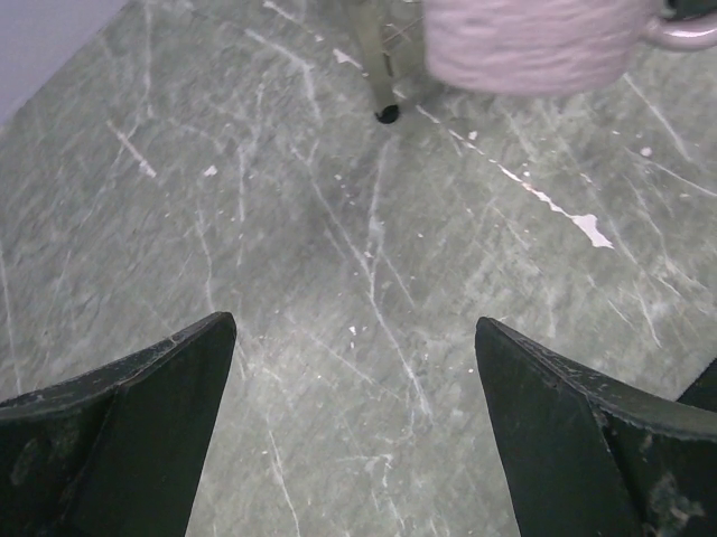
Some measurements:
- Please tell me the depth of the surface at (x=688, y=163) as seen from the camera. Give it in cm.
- 35 cm
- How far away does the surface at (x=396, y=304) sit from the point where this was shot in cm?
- 37 cm
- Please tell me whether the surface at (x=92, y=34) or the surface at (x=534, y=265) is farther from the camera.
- The surface at (x=92, y=34)
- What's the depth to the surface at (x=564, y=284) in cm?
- 35 cm
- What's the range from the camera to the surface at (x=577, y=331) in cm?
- 34 cm
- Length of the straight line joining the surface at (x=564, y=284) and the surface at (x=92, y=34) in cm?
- 60 cm
